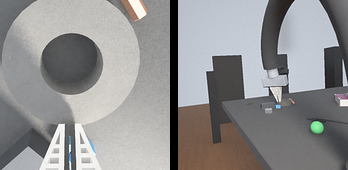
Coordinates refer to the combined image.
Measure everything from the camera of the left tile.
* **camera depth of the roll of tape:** 12 cm.
